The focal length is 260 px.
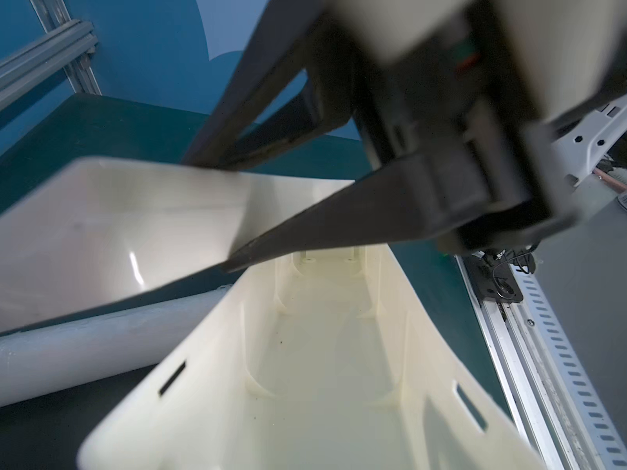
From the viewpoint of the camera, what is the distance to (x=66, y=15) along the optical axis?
443 mm

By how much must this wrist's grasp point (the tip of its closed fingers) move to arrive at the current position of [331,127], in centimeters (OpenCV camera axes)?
(1.0, -10.2, 3.2)

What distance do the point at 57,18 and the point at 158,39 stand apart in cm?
14.9

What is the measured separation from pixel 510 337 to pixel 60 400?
50.3cm

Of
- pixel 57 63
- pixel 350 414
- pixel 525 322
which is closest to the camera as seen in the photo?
pixel 350 414

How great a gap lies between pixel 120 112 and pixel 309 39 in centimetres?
58.8

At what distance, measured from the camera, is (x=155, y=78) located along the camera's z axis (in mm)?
506

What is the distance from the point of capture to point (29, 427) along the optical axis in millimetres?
208

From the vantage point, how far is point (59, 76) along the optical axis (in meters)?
0.46

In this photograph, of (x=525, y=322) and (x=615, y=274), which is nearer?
(x=525, y=322)

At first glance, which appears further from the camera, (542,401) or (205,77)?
(205,77)

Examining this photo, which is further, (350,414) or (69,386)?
(69,386)

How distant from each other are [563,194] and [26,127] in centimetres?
62.9

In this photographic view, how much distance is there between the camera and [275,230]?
0.291ft

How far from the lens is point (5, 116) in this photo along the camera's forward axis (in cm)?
38.0

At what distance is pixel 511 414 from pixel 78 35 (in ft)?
2.62

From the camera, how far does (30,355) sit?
0.20 meters

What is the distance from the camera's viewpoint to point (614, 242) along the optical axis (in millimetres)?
514

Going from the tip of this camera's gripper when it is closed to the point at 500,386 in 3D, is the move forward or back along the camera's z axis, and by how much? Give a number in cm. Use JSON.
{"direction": "forward", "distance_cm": 21.1}

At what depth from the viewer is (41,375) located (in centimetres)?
20.0

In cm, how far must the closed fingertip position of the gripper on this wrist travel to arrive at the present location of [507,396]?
32.7

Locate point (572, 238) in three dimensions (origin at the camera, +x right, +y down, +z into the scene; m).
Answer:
(0.478, 0.007, 0.498)

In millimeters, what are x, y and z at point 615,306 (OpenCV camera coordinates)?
(470, 104, 414)

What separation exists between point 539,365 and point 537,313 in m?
0.08

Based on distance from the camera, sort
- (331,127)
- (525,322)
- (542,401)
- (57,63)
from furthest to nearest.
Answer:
(57,63), (525,322), (542,401), (331,127)

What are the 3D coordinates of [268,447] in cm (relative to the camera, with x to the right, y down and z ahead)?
(-2.6, 11.4, 14.3)

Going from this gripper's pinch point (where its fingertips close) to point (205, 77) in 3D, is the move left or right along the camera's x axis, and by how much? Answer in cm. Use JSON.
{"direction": "left", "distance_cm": 20.2}
